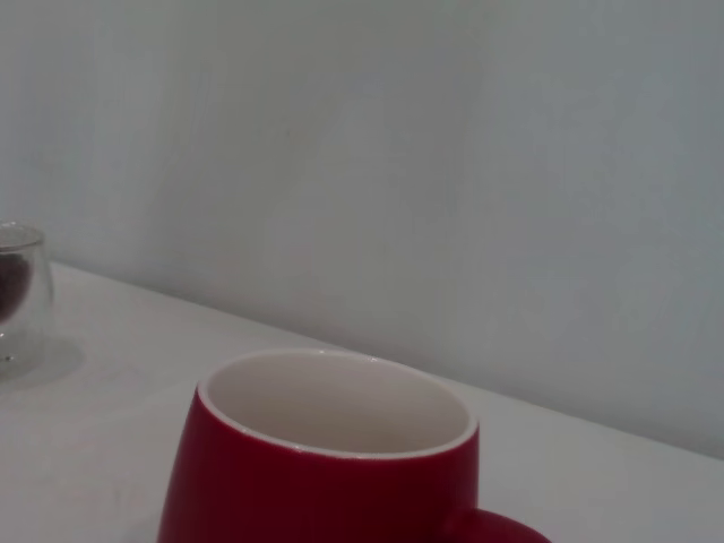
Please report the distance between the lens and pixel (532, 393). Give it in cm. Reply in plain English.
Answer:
The depth is 47.7 cm.
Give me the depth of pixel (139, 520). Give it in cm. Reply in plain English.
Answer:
Around 29.5 cm.
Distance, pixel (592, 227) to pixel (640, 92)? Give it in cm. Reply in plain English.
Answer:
Estimated: 8.6 cm.
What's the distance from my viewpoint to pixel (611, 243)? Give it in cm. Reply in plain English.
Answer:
I'd estimate 43.6 cm.
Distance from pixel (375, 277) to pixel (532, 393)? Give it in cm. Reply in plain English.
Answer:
About 13.8 cm apart.
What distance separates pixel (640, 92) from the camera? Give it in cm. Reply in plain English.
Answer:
I'd estimate 41.2 cm.
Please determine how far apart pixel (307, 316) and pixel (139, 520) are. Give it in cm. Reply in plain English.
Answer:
Close to 25.6 cm.
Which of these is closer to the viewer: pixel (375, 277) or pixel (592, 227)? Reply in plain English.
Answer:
pixel (592, 227)
